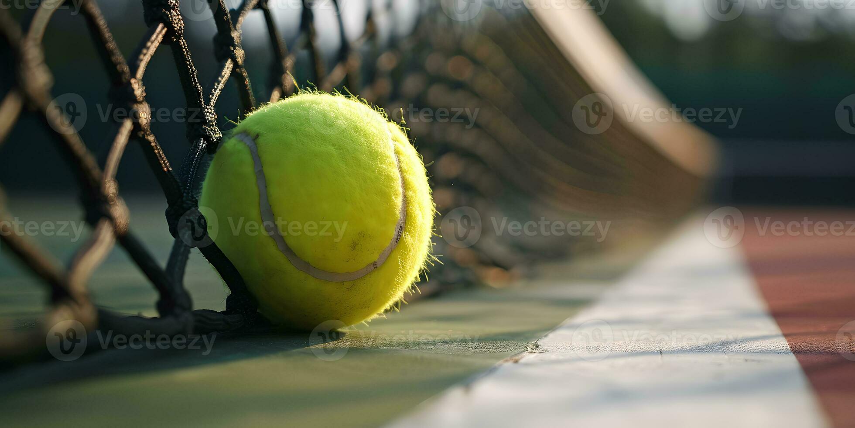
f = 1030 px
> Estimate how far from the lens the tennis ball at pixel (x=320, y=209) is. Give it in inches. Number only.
11
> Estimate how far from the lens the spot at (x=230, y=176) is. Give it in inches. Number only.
11
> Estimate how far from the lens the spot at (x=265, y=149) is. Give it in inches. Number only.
11
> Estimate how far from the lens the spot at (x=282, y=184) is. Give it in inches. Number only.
11
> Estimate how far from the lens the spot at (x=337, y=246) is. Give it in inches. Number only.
11
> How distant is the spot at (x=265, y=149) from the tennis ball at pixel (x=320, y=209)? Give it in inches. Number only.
1
